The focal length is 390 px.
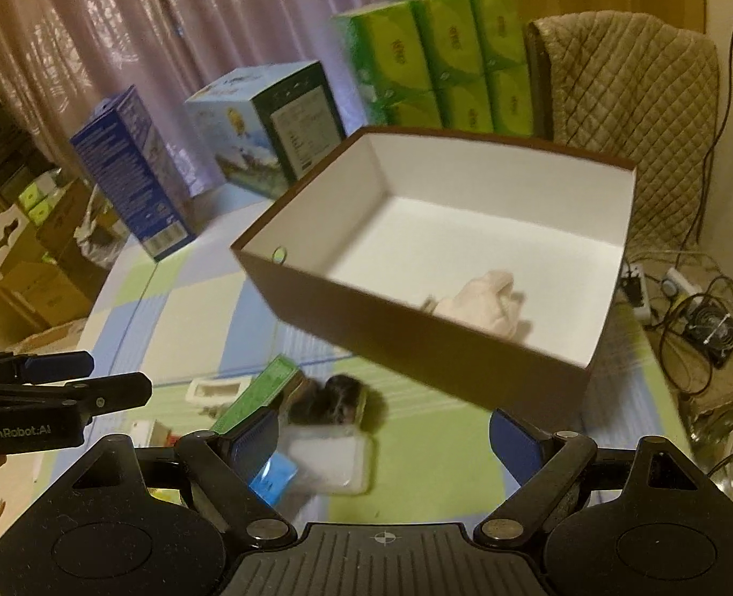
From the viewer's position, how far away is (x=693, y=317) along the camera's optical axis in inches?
23.18

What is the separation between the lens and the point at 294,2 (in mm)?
1147

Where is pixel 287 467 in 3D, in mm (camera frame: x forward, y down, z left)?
(304, 137, 65)

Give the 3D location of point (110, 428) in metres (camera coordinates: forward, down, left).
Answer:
(0.435, 0.168, 0.342)

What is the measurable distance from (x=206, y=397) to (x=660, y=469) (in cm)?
40.8

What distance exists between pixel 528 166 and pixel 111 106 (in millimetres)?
589

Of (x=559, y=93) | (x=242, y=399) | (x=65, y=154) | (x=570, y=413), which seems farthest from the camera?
(x=65, y=154)

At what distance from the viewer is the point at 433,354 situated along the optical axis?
0.300 metres

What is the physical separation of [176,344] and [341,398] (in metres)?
0.284

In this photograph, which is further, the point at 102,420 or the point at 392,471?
the point at 102,420

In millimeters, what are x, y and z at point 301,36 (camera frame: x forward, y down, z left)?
(1261, -980, 253)

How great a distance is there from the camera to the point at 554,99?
55.9 cm

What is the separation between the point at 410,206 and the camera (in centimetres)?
53.8

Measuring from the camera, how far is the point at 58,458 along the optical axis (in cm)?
42.1

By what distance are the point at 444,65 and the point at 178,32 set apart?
4.063 feet

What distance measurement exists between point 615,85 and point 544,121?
154mm

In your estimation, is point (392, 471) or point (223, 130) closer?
point (392, 471)

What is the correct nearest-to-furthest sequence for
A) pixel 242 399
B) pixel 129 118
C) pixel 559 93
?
pixel 242 399, pixel 129 118, pixel 559 93

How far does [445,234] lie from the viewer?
0.483 metres

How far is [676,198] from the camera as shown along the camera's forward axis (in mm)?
653

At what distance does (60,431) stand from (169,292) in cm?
49.2

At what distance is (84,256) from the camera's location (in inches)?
44.48

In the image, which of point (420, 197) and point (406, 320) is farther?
point (420, 197)
